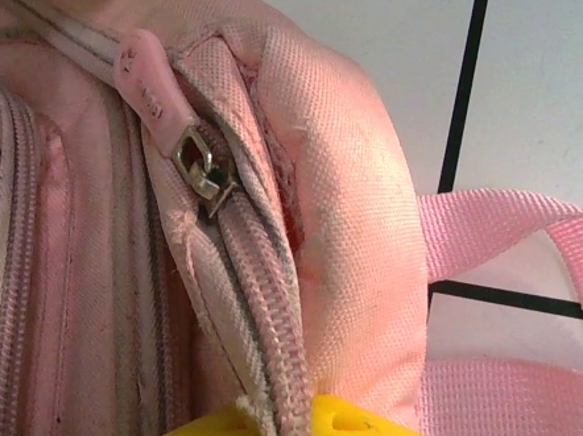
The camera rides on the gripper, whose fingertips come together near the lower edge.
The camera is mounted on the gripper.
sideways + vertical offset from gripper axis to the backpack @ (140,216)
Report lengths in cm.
left: 2.9 cm and up: 2.9 cm
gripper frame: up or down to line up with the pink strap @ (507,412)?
down
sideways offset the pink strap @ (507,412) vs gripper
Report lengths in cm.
right: 5.5 cm
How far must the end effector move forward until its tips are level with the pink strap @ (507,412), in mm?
25 mm
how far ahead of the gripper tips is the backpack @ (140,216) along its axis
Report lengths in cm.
2.8 cm
